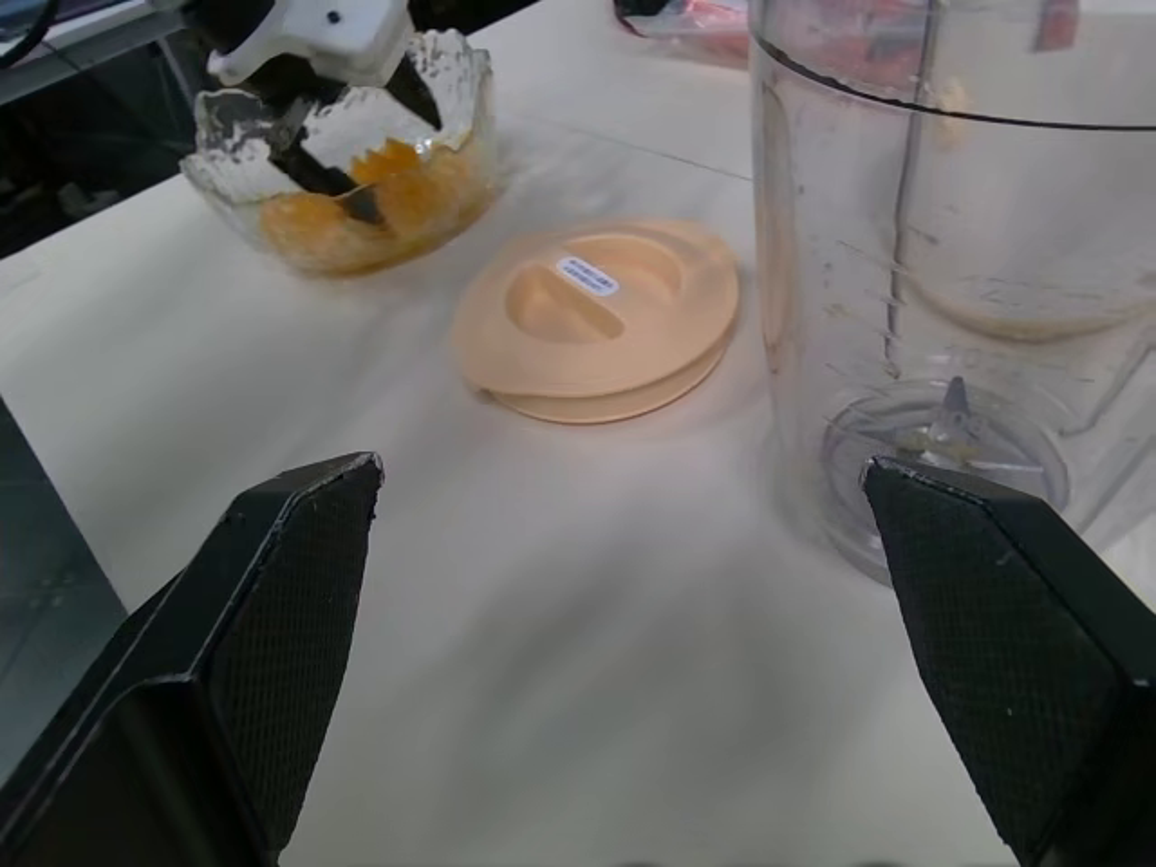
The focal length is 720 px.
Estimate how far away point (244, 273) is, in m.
0.431
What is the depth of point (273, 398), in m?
0.344
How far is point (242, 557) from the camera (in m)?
0.066
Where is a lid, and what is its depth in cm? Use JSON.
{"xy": [607, 316], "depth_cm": 30.9}
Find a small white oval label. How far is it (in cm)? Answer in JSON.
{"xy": [575, 270], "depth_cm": 32.8}
